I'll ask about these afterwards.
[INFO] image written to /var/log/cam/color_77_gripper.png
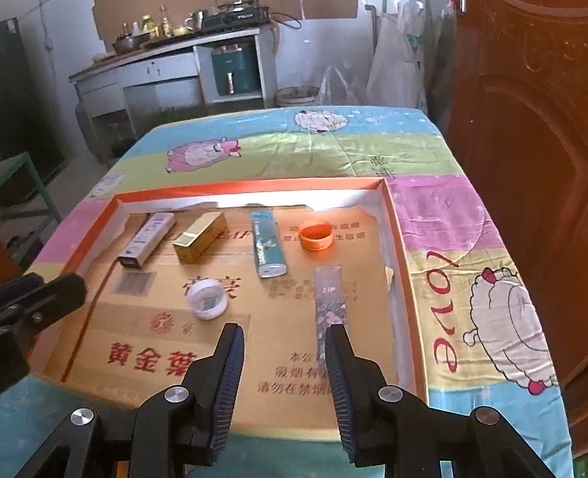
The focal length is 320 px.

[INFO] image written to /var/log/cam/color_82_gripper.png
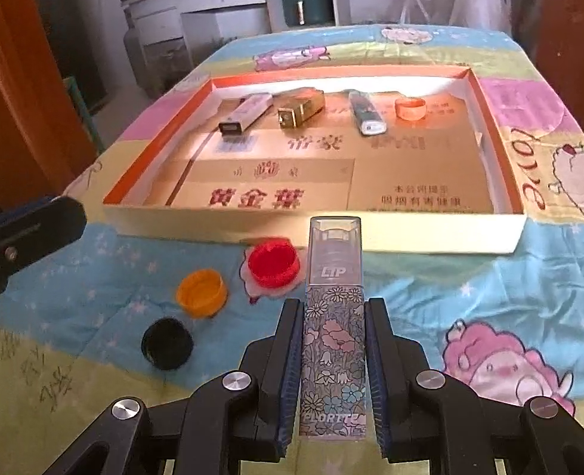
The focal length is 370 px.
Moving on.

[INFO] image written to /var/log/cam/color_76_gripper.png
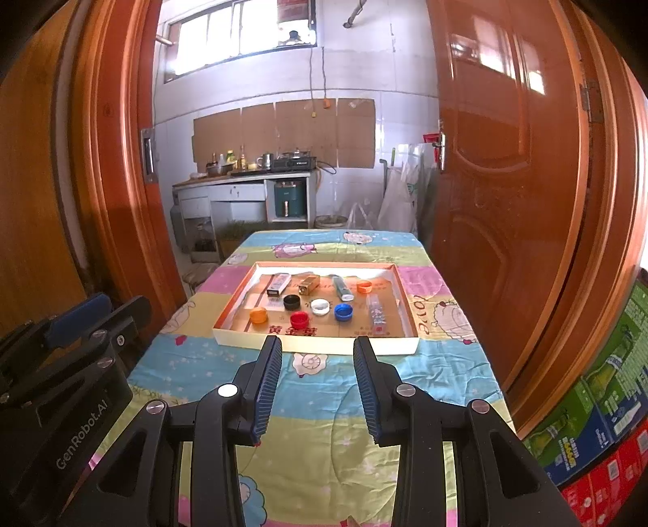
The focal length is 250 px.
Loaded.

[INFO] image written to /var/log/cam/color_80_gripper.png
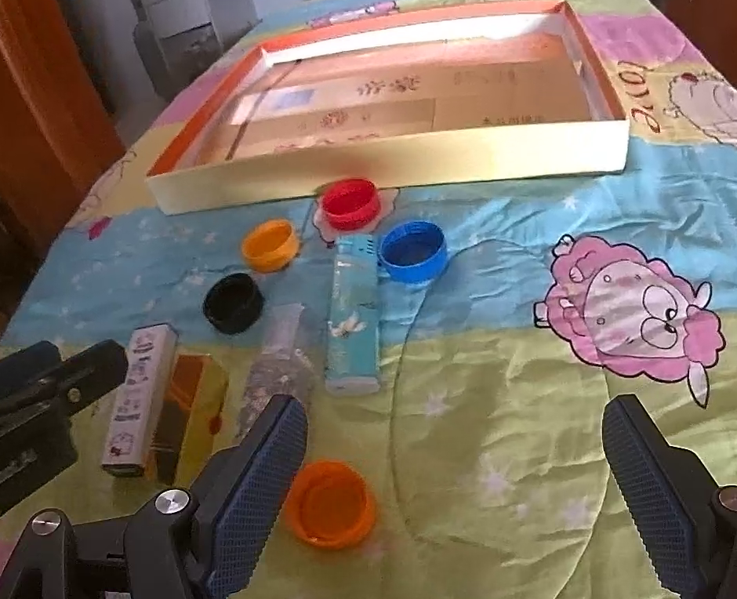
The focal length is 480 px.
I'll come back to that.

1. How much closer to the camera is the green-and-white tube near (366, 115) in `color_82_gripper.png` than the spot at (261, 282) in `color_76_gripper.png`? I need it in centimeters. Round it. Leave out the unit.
21
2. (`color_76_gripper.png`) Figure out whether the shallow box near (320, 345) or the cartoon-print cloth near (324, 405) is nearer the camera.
cartoon-print cloth
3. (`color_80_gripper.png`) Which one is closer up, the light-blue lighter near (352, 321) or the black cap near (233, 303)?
light-blue lighter
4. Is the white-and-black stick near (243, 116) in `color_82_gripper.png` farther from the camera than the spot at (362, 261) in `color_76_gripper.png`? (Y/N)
N
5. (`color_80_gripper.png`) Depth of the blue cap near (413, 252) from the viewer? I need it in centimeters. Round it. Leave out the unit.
22
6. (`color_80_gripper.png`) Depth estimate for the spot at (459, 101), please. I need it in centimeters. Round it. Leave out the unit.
31
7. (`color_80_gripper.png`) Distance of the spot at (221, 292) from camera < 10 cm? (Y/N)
N
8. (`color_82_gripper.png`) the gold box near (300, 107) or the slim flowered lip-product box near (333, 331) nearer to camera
slim flowered lip-product box
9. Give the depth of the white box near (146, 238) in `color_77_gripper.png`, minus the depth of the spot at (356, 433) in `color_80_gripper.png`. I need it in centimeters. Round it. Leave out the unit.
11
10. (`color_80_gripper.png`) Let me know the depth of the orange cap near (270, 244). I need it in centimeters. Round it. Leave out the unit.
25
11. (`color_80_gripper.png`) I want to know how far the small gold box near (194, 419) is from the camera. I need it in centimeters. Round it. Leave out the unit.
20
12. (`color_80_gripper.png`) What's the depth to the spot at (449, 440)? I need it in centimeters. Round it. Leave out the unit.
17
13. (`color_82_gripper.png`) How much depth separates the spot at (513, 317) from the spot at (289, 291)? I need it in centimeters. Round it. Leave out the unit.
5
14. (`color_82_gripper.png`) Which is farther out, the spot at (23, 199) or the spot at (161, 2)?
spot at (161, 2)
